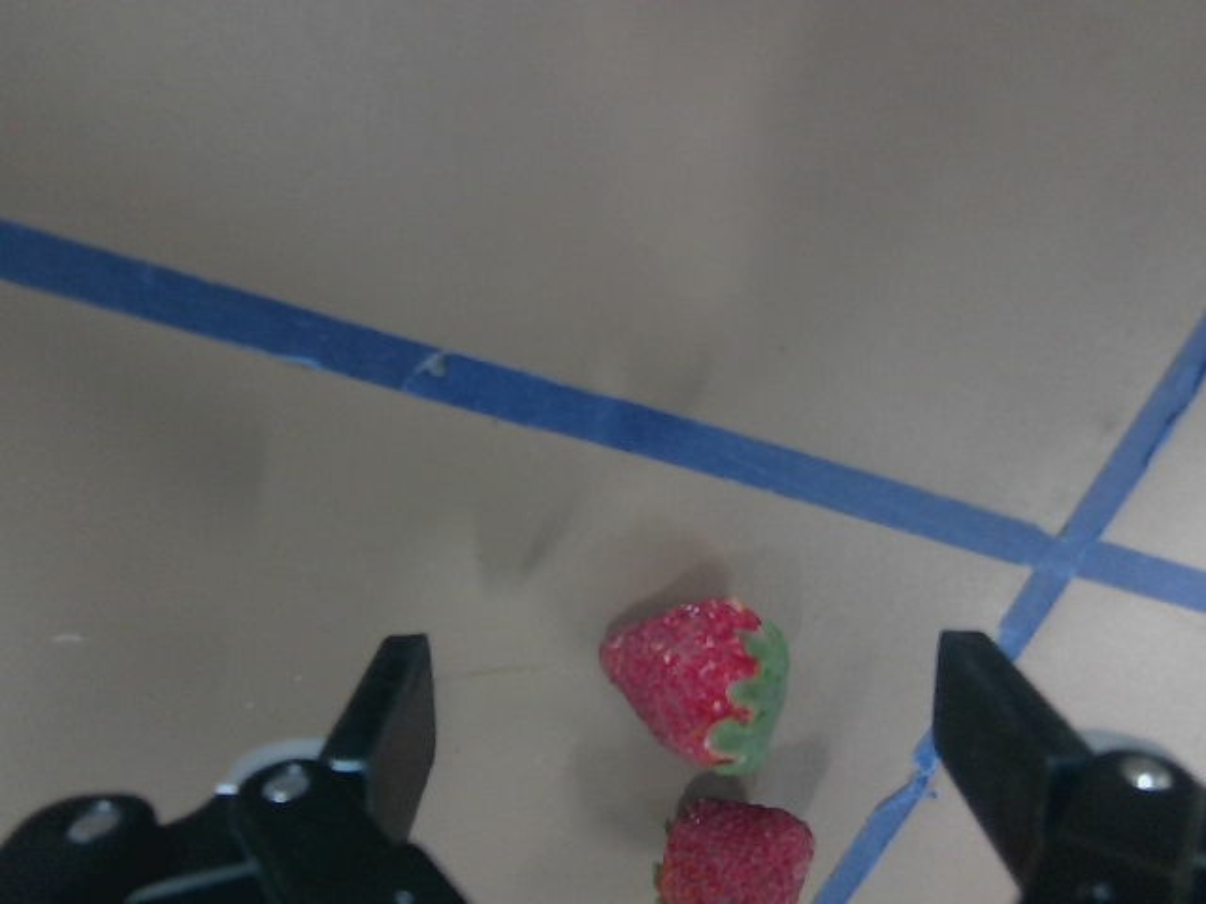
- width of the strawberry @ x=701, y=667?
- 1.2 in
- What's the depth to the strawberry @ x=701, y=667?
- 6.3 in
